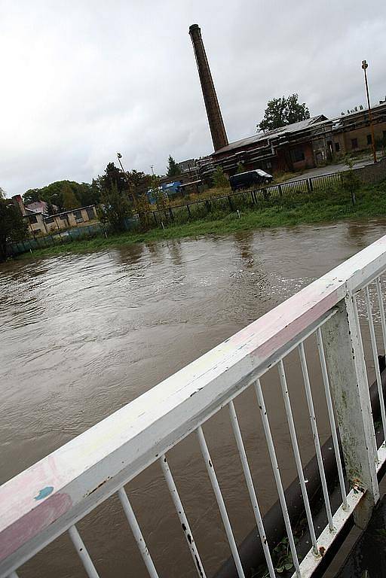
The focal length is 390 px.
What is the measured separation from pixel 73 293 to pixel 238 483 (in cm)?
987

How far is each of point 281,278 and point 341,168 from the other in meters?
21.5

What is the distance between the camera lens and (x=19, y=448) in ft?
13.7

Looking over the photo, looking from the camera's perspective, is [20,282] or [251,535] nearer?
[251,535]

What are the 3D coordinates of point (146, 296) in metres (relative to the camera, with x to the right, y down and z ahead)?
(-1.13, 0.17, 9.41)

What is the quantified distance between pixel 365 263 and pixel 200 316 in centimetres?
563

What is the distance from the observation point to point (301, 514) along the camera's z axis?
5.44 feet

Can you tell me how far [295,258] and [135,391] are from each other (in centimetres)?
611

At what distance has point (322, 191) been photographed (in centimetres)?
1562

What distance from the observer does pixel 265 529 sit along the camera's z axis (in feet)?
5.08

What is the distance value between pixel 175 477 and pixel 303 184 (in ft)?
52.4

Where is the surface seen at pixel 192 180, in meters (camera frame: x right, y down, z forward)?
(-0.04, -11.83, 41.97)

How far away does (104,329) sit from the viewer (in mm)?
7582

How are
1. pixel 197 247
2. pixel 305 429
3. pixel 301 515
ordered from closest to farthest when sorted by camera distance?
pixel 301 515, pixel 305 429, pixel 197 247

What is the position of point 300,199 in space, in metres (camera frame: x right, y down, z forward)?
(4.53, -3.77, 16.30)

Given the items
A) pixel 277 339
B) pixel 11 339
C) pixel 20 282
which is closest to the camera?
pixel 277 339

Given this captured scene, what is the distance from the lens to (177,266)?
12.0 metres

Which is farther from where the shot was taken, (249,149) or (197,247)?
(249,149)

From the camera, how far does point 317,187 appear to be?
16.2 meters

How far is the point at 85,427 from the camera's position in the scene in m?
4.23

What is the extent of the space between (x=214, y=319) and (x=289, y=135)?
29013 millimetres

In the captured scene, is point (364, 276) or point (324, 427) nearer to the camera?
point (364, 276)

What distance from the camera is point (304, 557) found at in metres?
1.41
